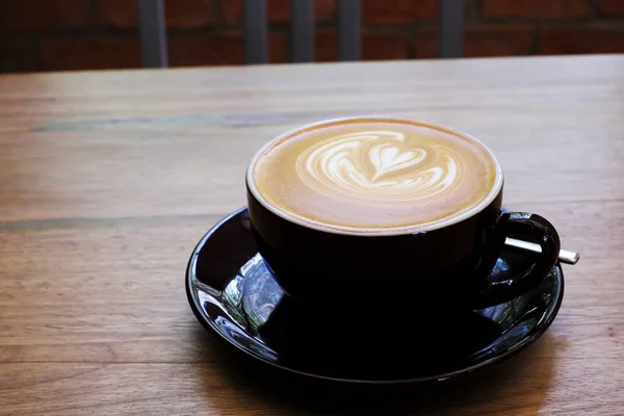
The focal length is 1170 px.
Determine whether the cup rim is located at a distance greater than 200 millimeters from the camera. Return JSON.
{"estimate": true}

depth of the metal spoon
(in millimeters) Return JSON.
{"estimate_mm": 512}

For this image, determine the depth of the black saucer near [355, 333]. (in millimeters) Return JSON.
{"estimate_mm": 468}

